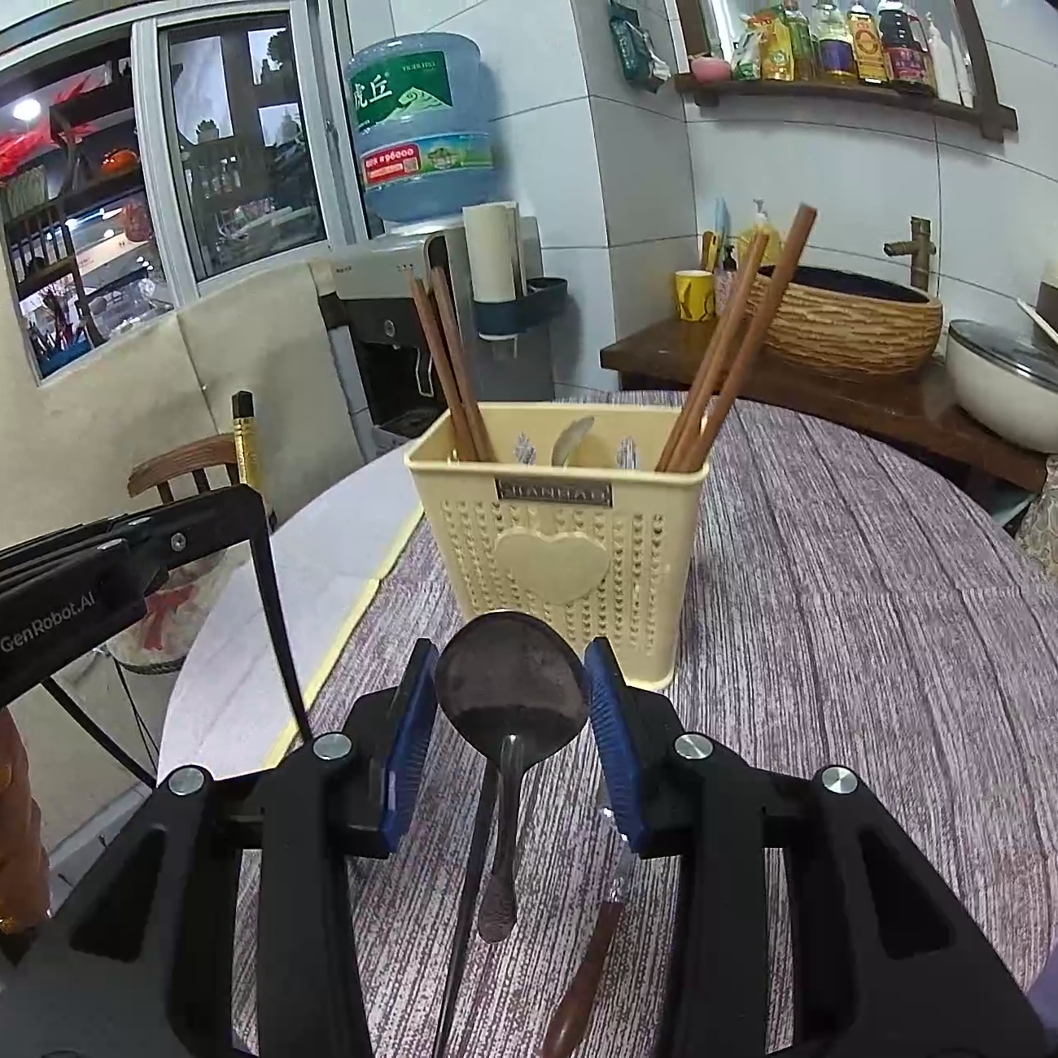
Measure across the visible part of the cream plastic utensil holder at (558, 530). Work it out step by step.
True span ≈ 13.2 cm
Edge pixels: (421, 505), (691, 553)
Span in pixels = √((691 - 421)² + (553 - 505)²) = 274 px
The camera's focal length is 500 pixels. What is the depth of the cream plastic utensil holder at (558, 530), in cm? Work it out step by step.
Distance from the camera = focal length × true span / span in pixels = 500 × 13.2 / 274 = 24.1 cm
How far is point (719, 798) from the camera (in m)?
0.063
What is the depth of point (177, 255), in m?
0.681
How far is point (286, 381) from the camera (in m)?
0.929
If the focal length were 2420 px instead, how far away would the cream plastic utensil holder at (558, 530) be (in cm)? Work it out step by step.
Distance from the camera = focal length × true span / span in pixels = 2420 × 13.2 / 274 = 116.6 cm
